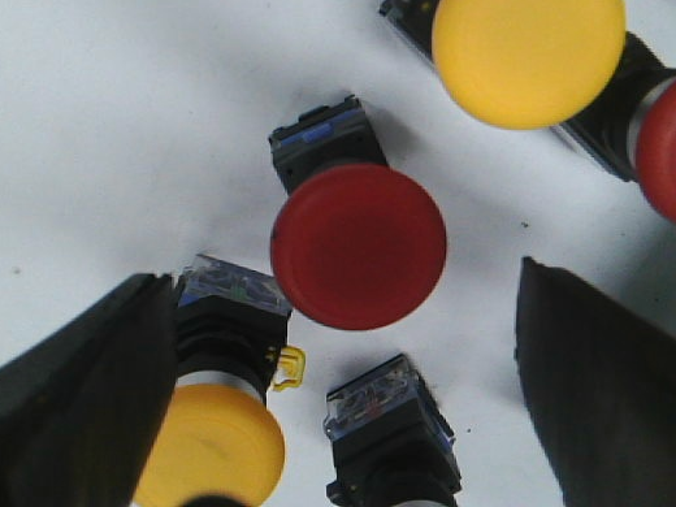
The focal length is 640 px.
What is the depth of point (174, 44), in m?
0.195
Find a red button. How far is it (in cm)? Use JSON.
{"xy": [358, 250], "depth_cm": 13.7}
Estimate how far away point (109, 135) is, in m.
0.201
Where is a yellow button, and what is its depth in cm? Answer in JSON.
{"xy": [528, 39], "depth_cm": 12.7}
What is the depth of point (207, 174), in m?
0.207
